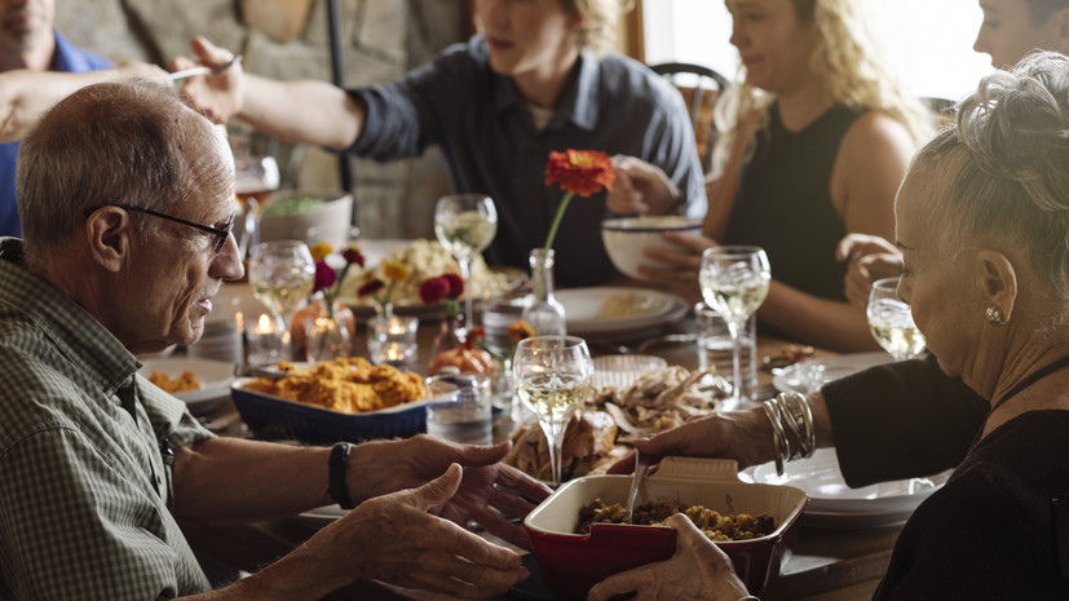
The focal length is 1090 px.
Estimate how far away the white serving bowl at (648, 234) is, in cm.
235.2
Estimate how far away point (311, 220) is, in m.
3.10
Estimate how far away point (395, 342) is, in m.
2.17
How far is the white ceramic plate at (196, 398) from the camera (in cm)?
212.7
